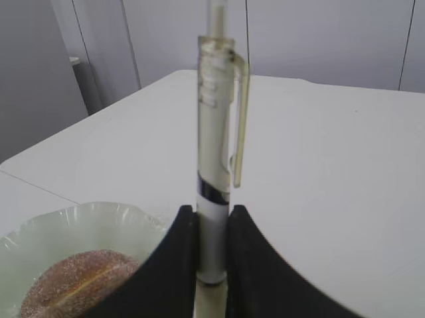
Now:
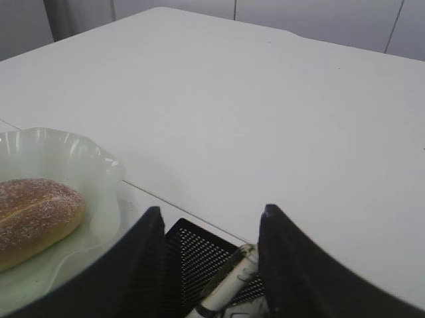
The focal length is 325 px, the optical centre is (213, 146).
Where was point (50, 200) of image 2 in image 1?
[112, 269]
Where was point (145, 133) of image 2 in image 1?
[183, 193]
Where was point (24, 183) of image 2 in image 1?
[89, 256]
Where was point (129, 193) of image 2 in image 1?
hidden
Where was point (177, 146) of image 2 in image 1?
hidden
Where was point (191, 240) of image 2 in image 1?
moved
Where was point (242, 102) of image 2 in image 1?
[268, 154]
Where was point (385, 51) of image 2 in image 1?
[399, 87]
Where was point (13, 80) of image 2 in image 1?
[61, 155]
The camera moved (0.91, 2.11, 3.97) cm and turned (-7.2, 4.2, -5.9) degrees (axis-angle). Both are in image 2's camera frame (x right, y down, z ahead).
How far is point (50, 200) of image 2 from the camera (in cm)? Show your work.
Same point in image 1: (112, 269)
Lens distortion: small
With the camera's turn undone = (112, 269) rotated by (7.2, -4.2, 5.9) degrees = (79, 215)
Shift in x = 79 - 50 = 29 px
Pixels from centre = 79 - 213 = -134 px
Depth = (focal length · move right - pixels from centre · move ahead) / shift = (325 · 0.91 - (-134) · 3.97) / 29 = (295.75 - (-531.98)) / 29 = 827.73 / 29 = 28.5 cm
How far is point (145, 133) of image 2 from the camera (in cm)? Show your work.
Same point in image 1: (183, 193)
Lens distortion: small
With the camera's turn undone = (183, 193) rotated by (7.2, -4.2, 5.9) degrees = (157, 148)
Shift in y = 148 - 133 = 15 px
Pixels from centre = 148 - 146 = 2 px
Depth = (focal length · move down - pixels from centre · move ahead) / shift = (325 · 2.11 - 2 · 3.97) / 15 = (685.75 - 7.94) / 15 = 677.81 / 15 = 45.2 cm
